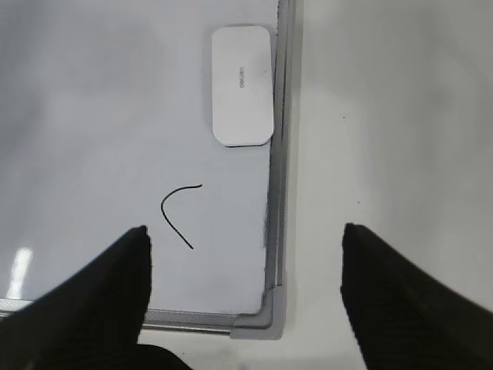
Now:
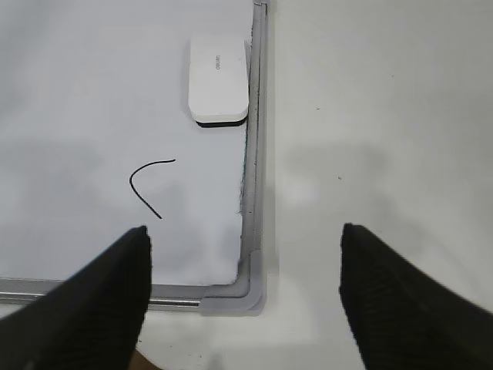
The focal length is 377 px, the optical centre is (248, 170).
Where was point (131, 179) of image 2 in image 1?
[162, 205]
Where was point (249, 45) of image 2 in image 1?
[275, 33]
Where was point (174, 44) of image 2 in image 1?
[193, 32]
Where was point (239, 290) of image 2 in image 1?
[263, 320]
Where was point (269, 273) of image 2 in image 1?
[288, 299]
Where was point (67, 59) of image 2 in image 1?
[82, 54]
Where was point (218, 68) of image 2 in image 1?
[242, 85]
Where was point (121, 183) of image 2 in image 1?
[154, 209]
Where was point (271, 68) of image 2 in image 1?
[297, 65]
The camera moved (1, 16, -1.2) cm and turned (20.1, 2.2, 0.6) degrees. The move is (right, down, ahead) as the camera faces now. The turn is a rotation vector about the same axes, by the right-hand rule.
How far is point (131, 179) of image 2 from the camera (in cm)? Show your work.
In image 1: (162, 205)
Lens distortion: small
With the camera's turn undone = (162, 205) rotated by (-20.1, -2.2, -0.6) degrees = (138, 351)
Parallax in y = 351 - 179 = 172 px
Pixels from centre = 351 - 170 = 181 px
Depth = (focal length · move down - pixels from centre · move ahead) / parallax = (377 · 16 - 181 · (-1.2)) / 172 = (6032 - (-217.2)) / 172 = 6249.2 / 172 = 36.3 cm
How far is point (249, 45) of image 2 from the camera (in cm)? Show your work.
In image 1: (275, 33)
Lens distortion: small
With the camera's turn undone = (275, 33) rotated by (-20.1, -2.2, -0.6) degrees = (258, 171)
Parallax in y = 171 - 45 = 126 px
Pixels from centre = 171 - 170 = 1 px
Depth = (focal length · move down - pixels from centre · move ahead) / parallax = (377 · 16 - 1 · (-1.2)) / 126 = (6032 - (-1.2)) / 126 = 6033.2 / 126 = 47.9 cm
